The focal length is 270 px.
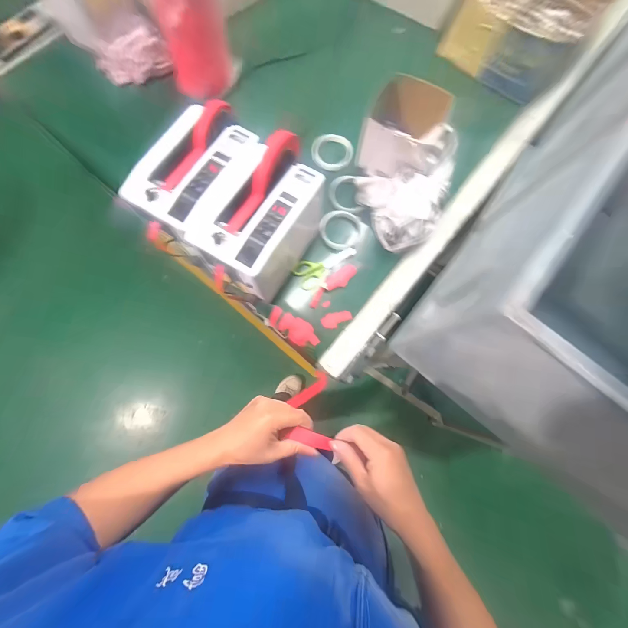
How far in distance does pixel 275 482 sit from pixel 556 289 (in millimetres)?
645

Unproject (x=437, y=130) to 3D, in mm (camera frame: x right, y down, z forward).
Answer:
(227, -337, 504)

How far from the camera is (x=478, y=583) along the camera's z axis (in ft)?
3.349

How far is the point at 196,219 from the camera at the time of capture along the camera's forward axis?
0.428m

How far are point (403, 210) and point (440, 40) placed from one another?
56.4cm

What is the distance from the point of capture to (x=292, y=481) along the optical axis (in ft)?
1.213

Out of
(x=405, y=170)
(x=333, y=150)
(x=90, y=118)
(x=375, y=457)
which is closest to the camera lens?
(x=375, y=457)

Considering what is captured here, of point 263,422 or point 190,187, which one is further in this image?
point 190,187

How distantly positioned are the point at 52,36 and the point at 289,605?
4.103 ft

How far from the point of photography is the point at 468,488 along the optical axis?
1120 mm

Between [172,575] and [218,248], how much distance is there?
36.8 cm

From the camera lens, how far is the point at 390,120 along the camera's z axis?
1.966ft

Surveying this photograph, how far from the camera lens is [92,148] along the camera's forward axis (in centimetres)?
94.7

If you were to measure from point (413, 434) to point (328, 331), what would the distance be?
1110 mm

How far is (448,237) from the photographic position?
0.579 metres

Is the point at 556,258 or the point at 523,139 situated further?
the point at 523,139

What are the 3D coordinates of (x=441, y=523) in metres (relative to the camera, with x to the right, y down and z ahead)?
(0.554, 0.911, 1.195)

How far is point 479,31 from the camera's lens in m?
0.637

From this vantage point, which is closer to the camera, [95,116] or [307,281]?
[307,281]

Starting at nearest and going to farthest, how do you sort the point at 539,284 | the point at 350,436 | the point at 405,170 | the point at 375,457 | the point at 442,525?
the point at 539,284 → the point at 375,457 → the point at 350,436 → the point at 405,170 → the point at 442,525

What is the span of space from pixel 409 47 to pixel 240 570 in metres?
1.095

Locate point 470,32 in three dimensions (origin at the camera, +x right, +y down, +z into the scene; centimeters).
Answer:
(37.0, -66.4, 64.8)

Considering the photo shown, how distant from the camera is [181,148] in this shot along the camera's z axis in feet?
1.546
